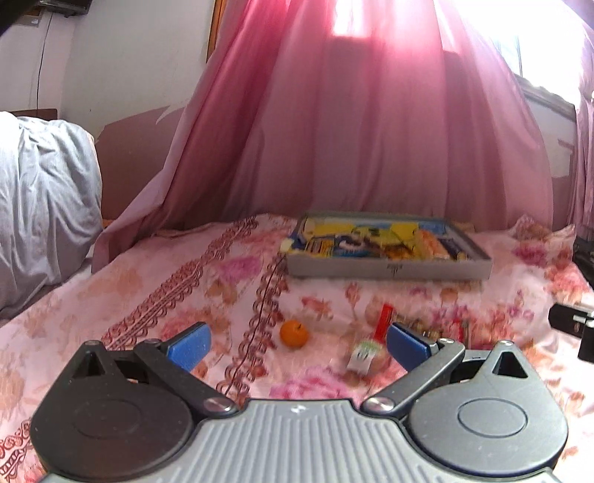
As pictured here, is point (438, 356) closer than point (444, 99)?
Yes

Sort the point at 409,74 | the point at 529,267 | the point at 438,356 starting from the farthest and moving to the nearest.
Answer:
1. the point at 409,74
2. the point at 529,267
3. the point at 438,356

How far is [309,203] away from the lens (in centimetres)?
79.7

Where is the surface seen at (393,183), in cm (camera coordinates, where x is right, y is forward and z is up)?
(26.6, 72.1, 20.8)

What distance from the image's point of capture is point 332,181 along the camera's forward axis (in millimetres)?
763

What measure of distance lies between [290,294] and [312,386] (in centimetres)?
15.3

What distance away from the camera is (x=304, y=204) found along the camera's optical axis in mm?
786

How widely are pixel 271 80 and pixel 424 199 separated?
52.1 cm

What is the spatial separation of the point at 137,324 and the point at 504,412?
0.418 meters

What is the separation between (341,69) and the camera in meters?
0.631

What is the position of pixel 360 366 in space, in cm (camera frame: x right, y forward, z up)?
(7.4, 30.6, -13.0)

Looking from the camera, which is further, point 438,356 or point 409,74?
point 409,74

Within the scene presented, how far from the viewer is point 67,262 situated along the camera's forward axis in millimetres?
422

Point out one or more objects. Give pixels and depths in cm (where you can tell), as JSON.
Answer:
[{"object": "grey tray", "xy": [389, 269], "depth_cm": 41.3}, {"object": "pink curtain", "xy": [352, 130], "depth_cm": 69.3}, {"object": "red stick packet", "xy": [384, 321]}, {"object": "small orange fruit", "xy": [293, 334], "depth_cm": 35.6}]

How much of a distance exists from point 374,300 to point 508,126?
1.792 feet

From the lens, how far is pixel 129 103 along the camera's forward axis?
2.643 ft

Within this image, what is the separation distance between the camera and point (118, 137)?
85.7 centimetres

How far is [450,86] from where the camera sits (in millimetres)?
562
